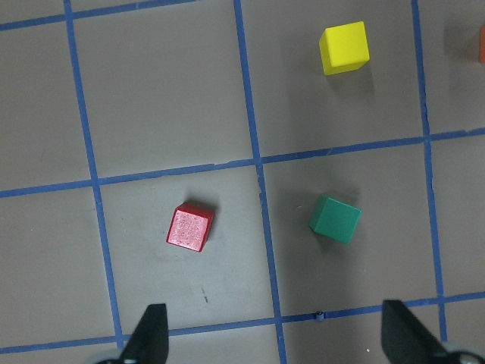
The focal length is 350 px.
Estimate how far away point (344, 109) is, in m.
0.494
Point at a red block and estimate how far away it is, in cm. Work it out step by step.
Pixel: (191, 224)
Edge pixels: (172, 221), (208, 232)
Span in the image = √((208 - 172)² + (232 - 221)²) = 38 px
Actual span ≈ 5.0 cm
Depth = focal length · actual span / span in the image = 350 · 5.0 / 38 = 46.1 cm
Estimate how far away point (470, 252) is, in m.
0.506
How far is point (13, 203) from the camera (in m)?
0.512
